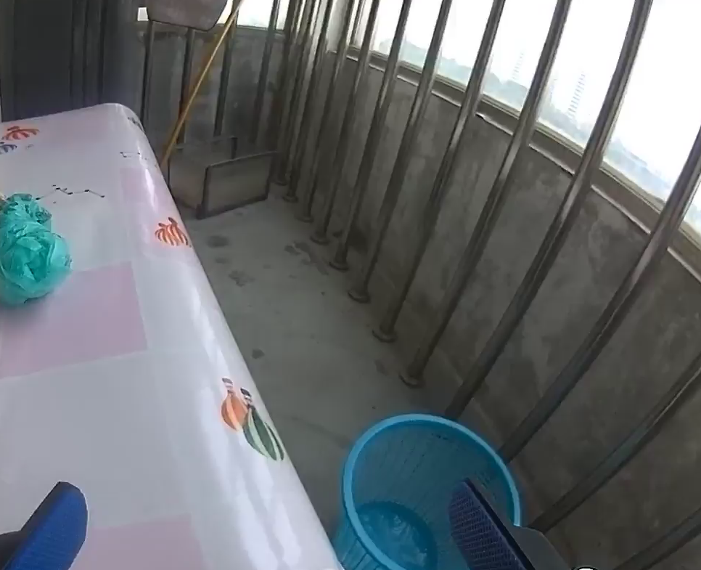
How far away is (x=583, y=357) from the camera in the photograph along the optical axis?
55.9 centimetres

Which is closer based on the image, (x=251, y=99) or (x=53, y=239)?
(x=53, y=239)

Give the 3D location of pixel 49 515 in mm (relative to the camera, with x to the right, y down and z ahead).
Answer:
(-63, 48, 69)

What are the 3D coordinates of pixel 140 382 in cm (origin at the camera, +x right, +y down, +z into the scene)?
(-9.8, 4.4, 19.0)

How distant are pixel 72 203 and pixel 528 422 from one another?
66.0cm

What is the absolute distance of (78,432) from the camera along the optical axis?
157 mm

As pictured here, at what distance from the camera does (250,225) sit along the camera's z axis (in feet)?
4.26

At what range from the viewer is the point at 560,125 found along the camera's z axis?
2.100 feet

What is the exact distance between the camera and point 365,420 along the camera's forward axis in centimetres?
80.2

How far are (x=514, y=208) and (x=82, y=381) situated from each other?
2.518ft

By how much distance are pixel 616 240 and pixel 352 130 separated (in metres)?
0.77

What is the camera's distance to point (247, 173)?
4.493 feet

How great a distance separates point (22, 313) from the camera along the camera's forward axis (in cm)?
20.1

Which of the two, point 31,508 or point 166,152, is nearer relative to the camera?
point 31,508

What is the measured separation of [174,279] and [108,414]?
4.43 inches

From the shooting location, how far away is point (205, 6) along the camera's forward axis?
1.17 metres

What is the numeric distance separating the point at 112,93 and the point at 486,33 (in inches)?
33.01

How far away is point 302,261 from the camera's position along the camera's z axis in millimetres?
1203

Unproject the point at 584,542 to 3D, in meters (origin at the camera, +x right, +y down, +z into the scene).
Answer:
(0.435, 0.412, 0.607)

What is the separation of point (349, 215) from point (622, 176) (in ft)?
2.44

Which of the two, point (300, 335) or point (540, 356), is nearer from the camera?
point (540, 356)

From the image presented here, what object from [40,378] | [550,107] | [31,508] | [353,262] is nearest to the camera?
[31,508]

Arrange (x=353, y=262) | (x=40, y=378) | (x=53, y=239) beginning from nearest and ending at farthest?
(x=40, y=378)
(x=53, y=239)
(x=353, y=262)
